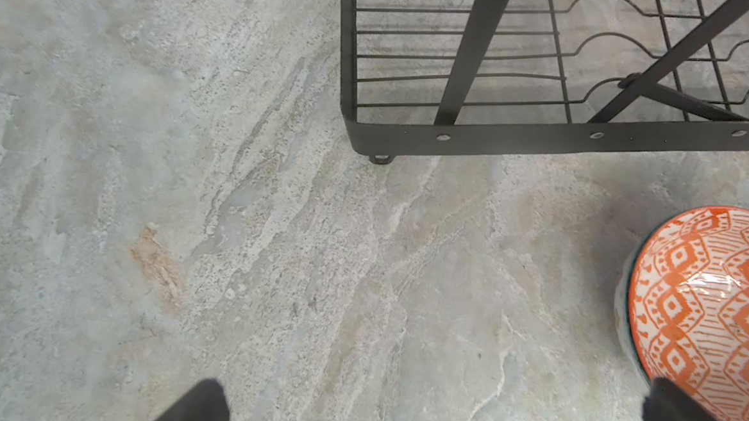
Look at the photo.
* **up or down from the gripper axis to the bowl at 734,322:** down
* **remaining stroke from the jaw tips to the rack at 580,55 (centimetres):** 28
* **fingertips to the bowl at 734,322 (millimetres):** 260
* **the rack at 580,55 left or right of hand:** right
